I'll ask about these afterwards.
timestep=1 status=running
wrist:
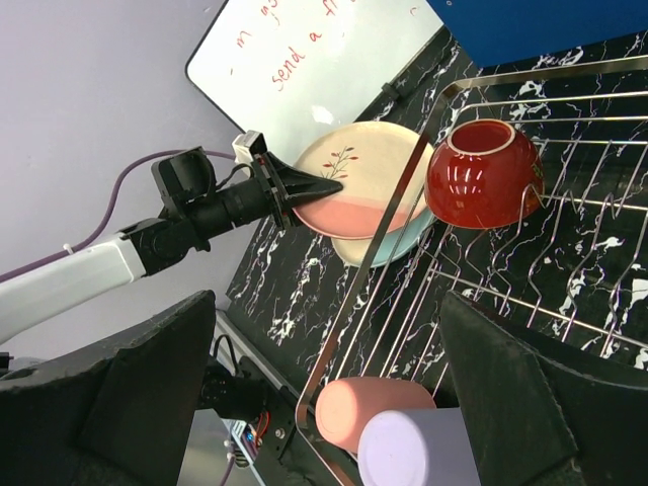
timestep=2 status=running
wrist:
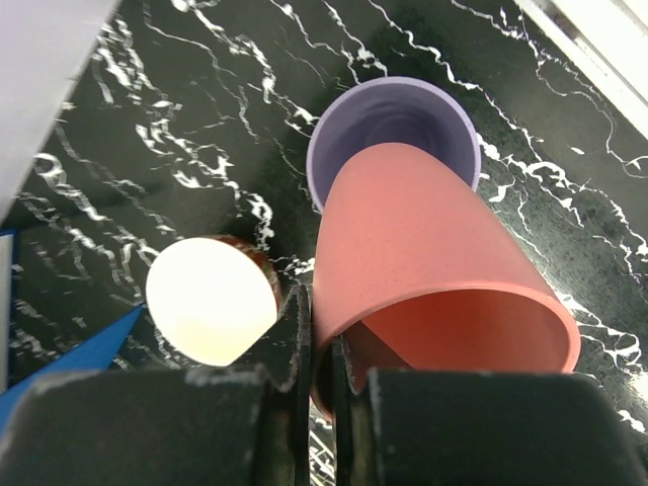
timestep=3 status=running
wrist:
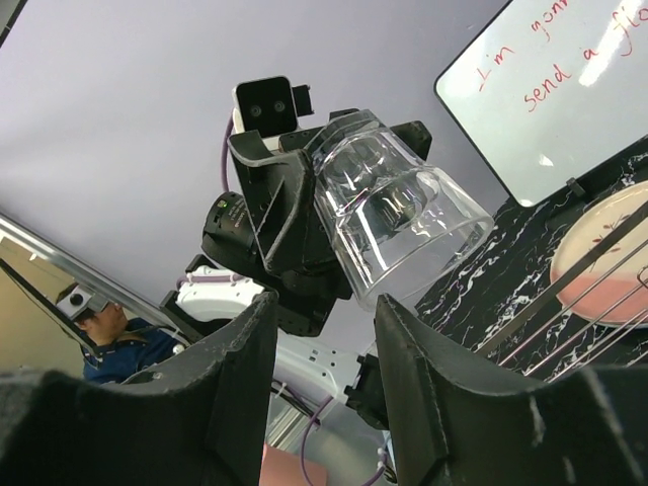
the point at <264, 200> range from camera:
24.4 cm
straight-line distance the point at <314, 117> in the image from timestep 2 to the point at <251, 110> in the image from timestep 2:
5.5 cm
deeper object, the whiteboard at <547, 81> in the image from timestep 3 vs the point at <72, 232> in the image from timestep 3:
the point at <72, 232> in the image from timestep 3
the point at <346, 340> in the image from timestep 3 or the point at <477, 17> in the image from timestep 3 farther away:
the point at <346, 340> in the image from timestep 3
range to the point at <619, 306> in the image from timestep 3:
43.5 cm
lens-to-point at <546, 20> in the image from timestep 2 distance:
27.5 cm
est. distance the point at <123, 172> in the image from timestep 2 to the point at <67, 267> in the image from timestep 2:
13.6 cm
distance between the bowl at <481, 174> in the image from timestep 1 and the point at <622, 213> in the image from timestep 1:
13.6 cm
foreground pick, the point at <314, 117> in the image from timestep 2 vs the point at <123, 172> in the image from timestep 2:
the point at <314, 117> in the image from timestep 2
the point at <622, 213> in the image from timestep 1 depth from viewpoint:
35.7 cm
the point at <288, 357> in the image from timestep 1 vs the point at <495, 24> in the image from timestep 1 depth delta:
16.2 cm
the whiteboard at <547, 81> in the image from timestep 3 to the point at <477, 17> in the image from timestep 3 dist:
20.5 cm
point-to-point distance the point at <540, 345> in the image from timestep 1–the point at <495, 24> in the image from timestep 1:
49.7 cm
